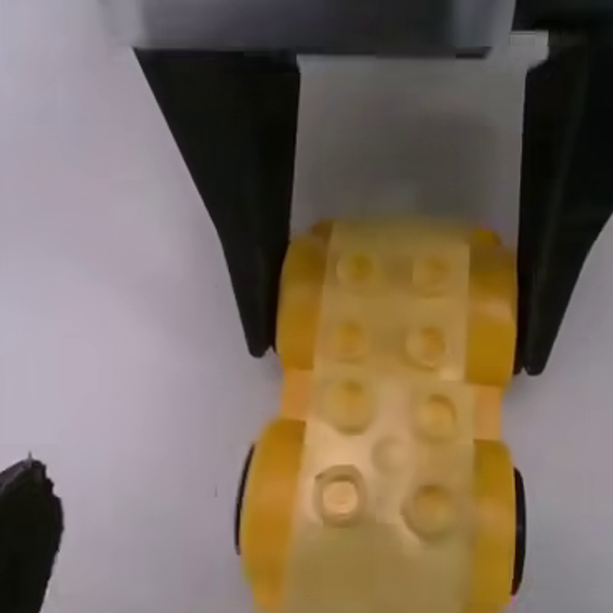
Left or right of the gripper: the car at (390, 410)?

right

